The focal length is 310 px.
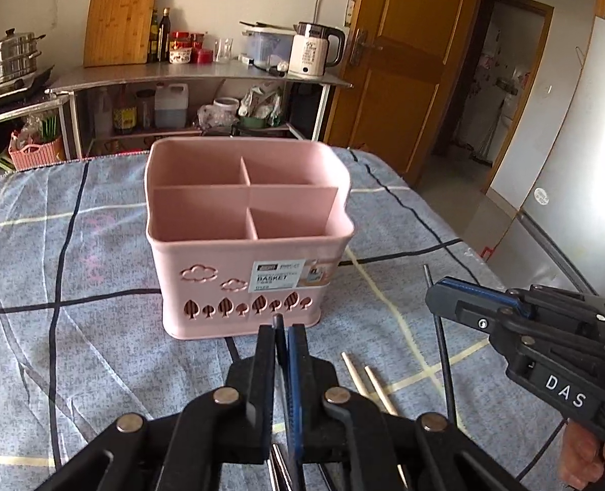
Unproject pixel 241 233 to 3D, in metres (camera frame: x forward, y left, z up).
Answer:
(0.248, 0.049, 0.010)

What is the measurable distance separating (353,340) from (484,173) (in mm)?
3672

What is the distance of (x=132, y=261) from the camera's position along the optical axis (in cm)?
29.3

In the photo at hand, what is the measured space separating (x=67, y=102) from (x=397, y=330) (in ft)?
3.84

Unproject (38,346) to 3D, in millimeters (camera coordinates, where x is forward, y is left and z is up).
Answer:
(192, 232, -89)

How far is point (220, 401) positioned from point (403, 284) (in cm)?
31.6

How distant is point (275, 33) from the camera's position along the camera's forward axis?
1.12m

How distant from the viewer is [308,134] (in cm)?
144.4

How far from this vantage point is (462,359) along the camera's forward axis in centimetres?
28.7

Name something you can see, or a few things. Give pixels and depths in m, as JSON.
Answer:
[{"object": "checked cloth", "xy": [30, 290], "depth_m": 0.229}]

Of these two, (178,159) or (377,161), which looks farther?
(377,161)

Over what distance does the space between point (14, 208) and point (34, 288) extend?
184 mm

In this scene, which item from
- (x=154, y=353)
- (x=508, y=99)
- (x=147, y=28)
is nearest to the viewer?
(x=154, y=353)

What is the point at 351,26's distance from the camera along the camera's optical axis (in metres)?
1.14

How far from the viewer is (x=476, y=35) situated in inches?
89.07

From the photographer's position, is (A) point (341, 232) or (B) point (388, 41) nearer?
(A) point (341, 232)

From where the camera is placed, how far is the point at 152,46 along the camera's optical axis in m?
1.08

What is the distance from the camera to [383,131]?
1.60m
